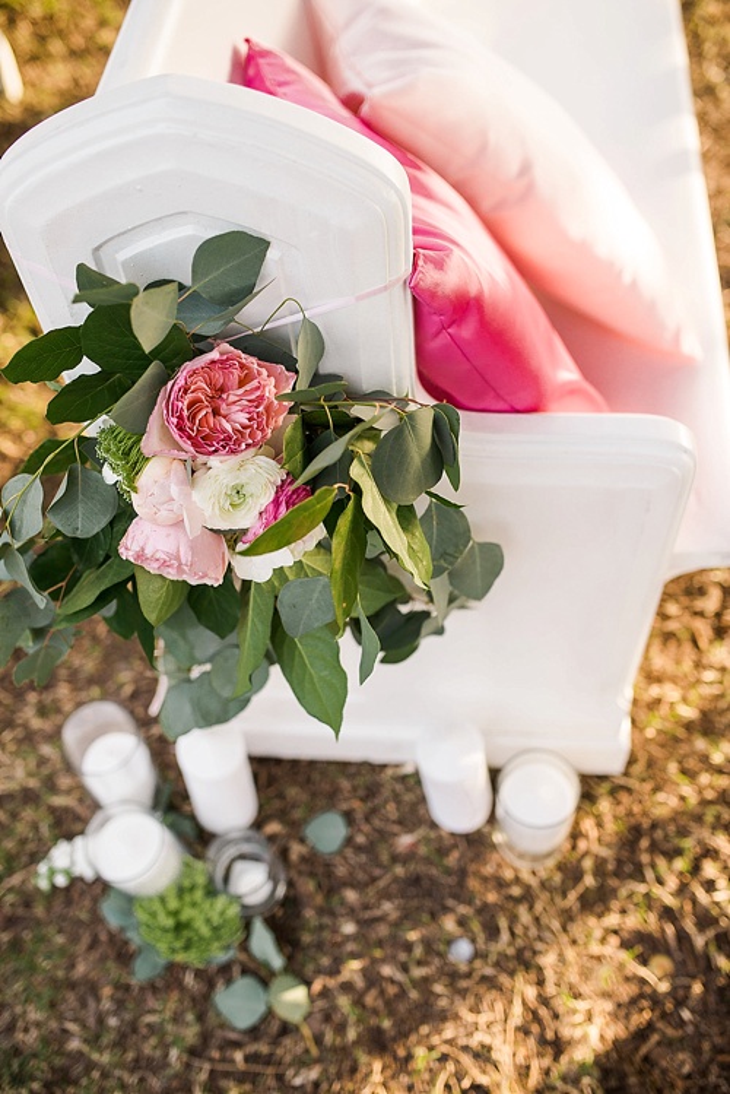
Depth reading at the glass votive holder at pixel [535, 808], in m? Reply in plain English.
1.37 m from the camera.
How far apart are the glass votive holder at pixel [535, 808] and the mercury glass votive at pixel [247, 871] in real space, point to point, in m? Reply in plain English.
Straight line: 0.26 m.
Depth estimate for the pink garden rose at pixel [218, 406], please. (Unit: m) Reply in plain English.
It's about 0.97 m away.
The mercury glass votive at pixel [247, 871] is how far from the camera, in m? Reply in plain English.
Depth: 1.39 m.
Could you estimate how far point [575, 183] is from the camera, in m? Reply in plain English.
1.25 m or so.
Q: distance between point [575, 183] and the pink garden rose at pixel [218, 406], in m? Reply in plain English.
The distance is about 0.43 m.
Guess how far point [173, 148] is from the lens. (Unit: m) Reply in plain English.
0.95 m, roughly.
